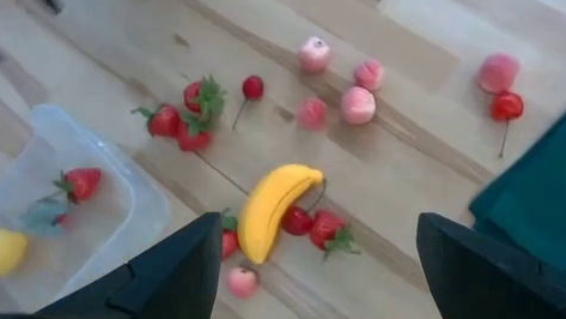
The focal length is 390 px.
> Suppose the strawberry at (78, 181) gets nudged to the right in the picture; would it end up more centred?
yes
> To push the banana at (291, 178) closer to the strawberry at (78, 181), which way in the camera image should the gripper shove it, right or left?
left
